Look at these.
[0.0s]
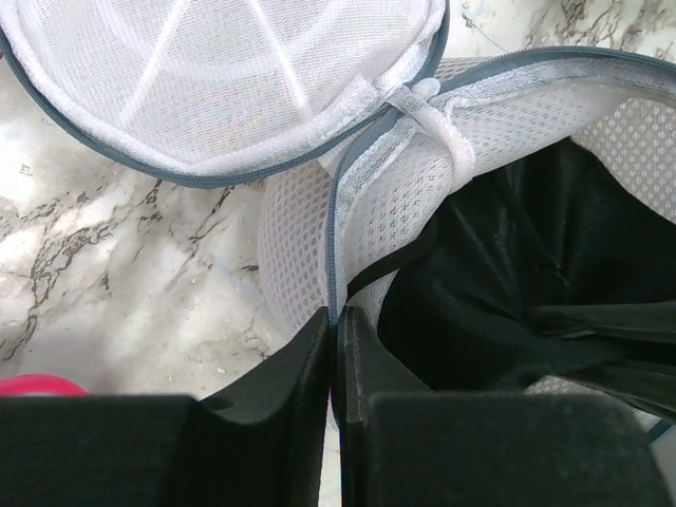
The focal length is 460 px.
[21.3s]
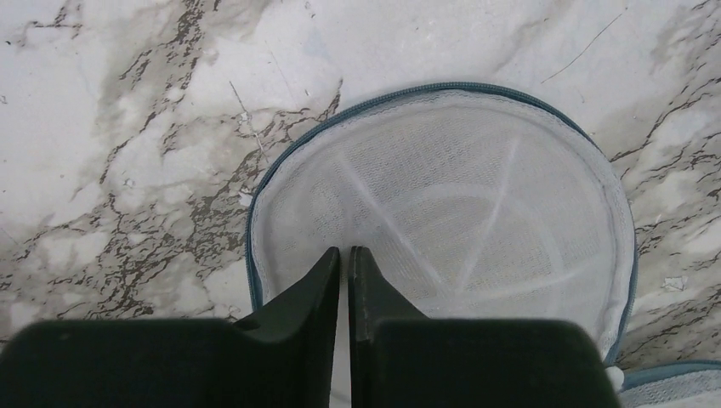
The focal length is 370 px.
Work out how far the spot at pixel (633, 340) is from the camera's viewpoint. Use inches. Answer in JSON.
{"answer_in": 6.9}
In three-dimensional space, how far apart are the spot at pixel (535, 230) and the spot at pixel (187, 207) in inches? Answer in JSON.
{"answer_in": 5.6}
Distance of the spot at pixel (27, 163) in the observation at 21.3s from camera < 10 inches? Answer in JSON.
{"answer": true}
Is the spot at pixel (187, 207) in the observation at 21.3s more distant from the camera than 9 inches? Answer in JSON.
{"answer": false}
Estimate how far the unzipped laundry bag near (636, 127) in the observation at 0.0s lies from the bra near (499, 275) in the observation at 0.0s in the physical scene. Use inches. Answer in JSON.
{"answer_in": 2.8}
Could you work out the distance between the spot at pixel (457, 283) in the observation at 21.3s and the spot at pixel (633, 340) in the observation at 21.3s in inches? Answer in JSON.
{"answer_in": 3.8}
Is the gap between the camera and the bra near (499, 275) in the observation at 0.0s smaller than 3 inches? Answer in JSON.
{"answer": false}
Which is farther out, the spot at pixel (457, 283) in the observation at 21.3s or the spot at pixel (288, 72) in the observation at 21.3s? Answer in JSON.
{"answer": "spot at pixel (457, 283) in the observation at 21.3s"}
